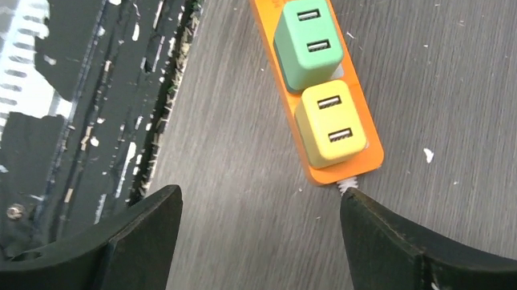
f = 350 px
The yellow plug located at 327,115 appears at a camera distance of 0.178 m.
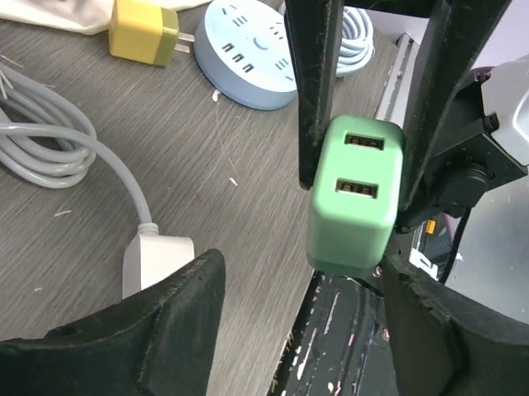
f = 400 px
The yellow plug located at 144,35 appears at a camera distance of 0.293 m.
